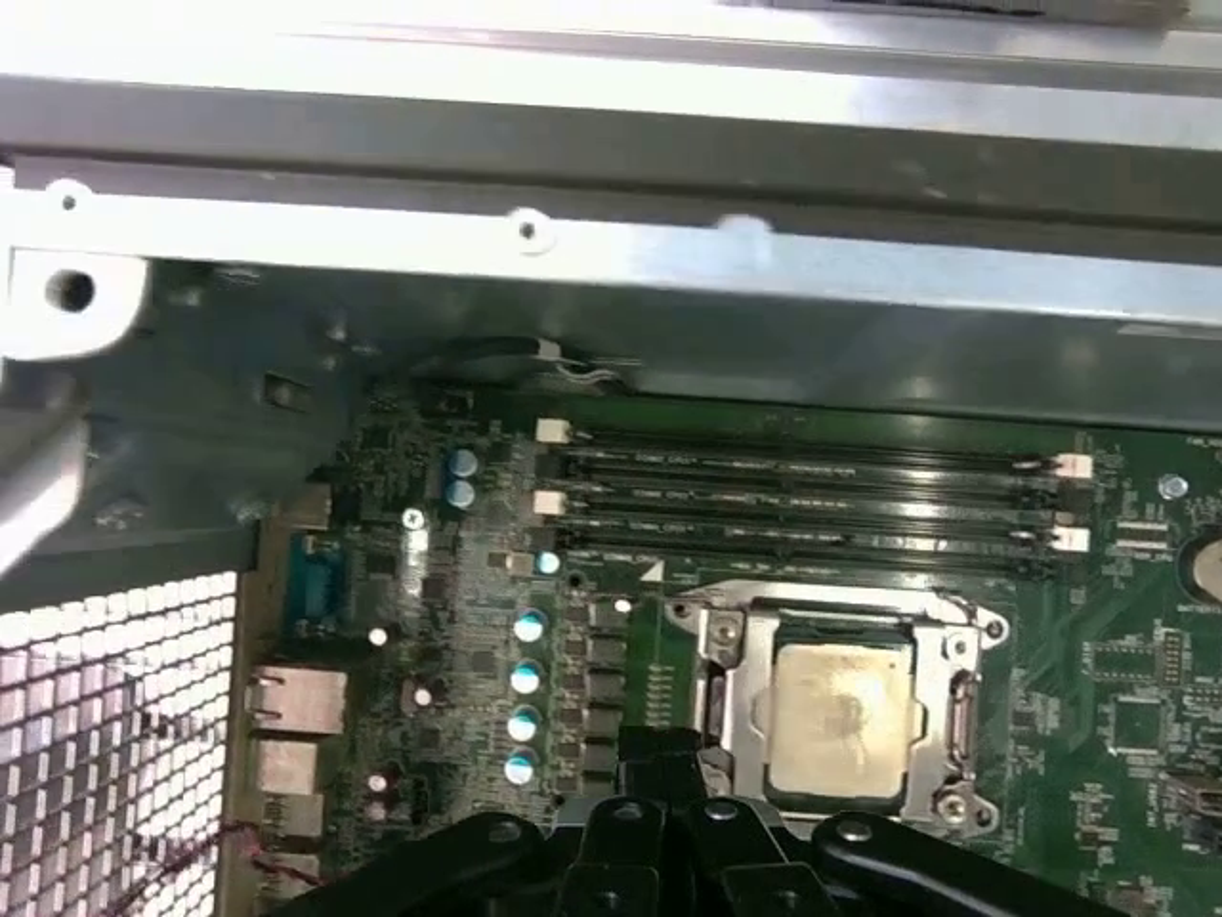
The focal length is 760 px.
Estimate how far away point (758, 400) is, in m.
0.221
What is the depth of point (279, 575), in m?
0.211
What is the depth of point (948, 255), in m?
0.080
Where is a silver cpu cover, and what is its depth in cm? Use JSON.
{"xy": [837, 688], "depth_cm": 21.8}
